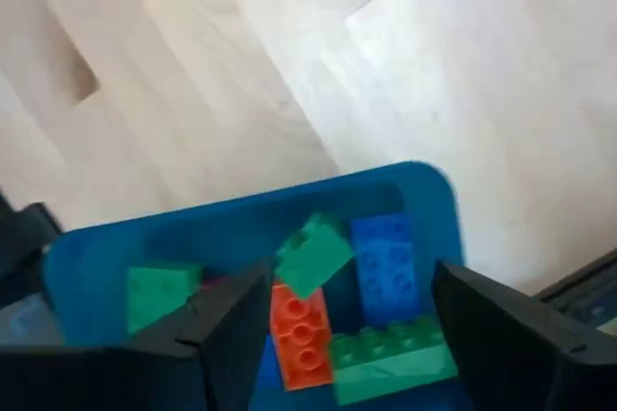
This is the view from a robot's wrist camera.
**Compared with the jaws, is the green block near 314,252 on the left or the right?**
Left for the green block near 314,252.

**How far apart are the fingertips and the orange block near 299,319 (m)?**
About 0.110 metres from the orange block near 299,319.

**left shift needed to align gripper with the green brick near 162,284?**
Yes.

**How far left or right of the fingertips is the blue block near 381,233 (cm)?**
Something like 2.2 centimetres right.

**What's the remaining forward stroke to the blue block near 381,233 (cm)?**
9.1 centimetres along the approach axis.

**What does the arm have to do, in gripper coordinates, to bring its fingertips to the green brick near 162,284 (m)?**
Shift 0.094 metres left, 0.050 metres down and 0.070 metres forward.

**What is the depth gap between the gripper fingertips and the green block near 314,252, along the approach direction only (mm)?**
Roughly 49 millimetres ahead of the tips.

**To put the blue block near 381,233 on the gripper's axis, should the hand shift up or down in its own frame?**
To aim directly at the blue block near 381,233, the end effector must shift, in its own frame, down.

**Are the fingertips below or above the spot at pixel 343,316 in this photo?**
In the photo, the fingertips are above the spot at pixel 343,316.

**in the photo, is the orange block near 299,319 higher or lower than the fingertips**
In the photo, the orange block near 299,319 appears lower than the fingertips.

